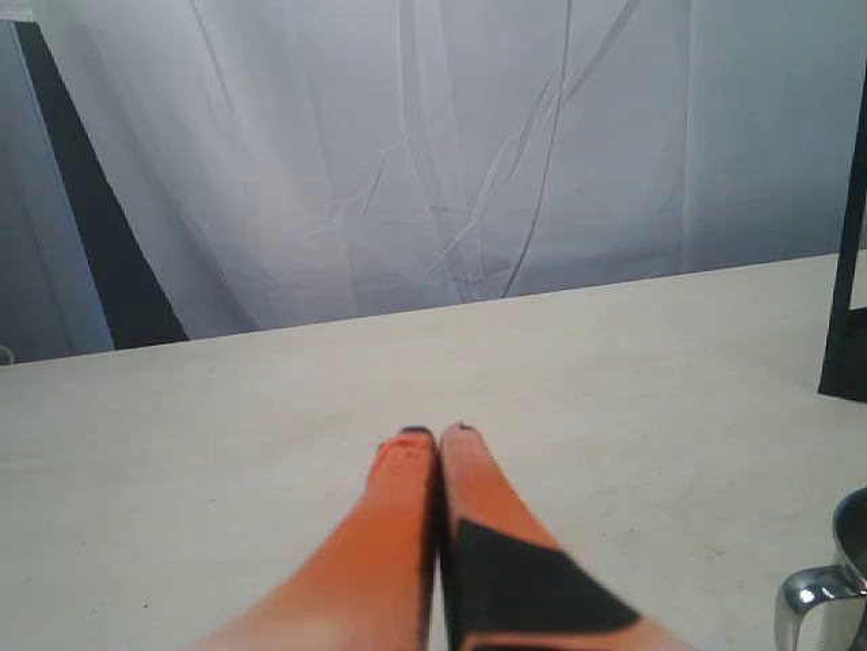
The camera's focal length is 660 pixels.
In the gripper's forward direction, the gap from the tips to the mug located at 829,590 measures 9.5 cm.
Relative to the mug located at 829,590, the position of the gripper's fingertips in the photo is higher.
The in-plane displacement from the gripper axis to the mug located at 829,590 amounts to 14.7 cm right and 11.9 cm down.
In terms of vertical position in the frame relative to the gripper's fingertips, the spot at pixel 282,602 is further down.
